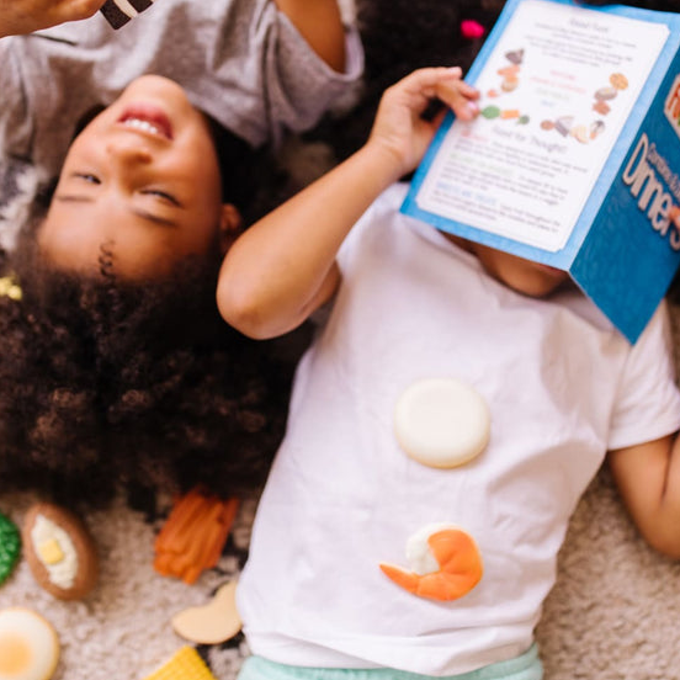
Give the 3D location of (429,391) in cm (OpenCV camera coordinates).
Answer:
(8, 4, 77)

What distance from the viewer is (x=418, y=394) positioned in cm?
77

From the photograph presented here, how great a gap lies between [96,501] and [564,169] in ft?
1.87

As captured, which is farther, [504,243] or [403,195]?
[403,195]

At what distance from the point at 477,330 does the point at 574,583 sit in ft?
0.96

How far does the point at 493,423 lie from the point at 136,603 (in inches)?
16.5

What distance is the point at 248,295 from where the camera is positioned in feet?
2.46

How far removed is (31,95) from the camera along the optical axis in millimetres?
857

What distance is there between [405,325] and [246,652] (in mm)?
376

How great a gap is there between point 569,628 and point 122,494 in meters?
0.47

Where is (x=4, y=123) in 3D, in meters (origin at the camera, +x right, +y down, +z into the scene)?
(-0.33, -0.21, 0.87)

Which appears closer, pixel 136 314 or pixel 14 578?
pixel 136 314

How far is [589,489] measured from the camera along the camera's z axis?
35.8 inches

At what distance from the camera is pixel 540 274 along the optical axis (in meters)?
0.79

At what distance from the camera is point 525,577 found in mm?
797

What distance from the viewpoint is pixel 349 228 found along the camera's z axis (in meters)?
0.77

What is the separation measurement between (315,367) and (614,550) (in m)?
0.35

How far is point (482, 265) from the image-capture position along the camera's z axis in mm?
835

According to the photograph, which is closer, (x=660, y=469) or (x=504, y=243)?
(x=504, y=243)

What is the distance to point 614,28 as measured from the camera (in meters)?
0.71

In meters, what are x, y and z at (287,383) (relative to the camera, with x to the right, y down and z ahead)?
(-0.05, 0.04, 0.91)
